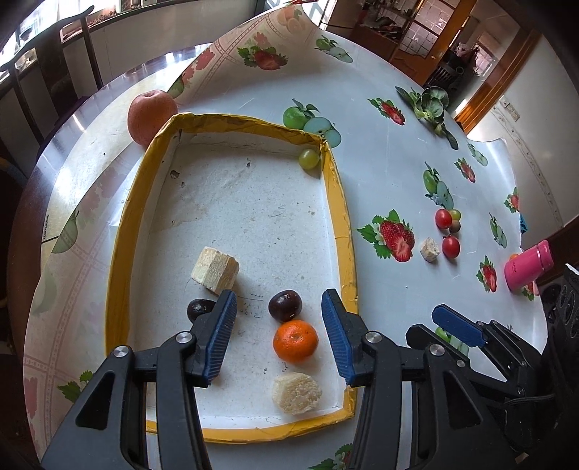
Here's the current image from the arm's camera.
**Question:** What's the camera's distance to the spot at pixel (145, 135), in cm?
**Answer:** about 21.2 centimetres

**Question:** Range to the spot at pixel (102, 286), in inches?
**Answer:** about 6.4 inches

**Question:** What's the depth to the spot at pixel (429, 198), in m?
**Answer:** about 0.307 metres

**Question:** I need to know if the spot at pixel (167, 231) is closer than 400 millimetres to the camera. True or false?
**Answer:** true

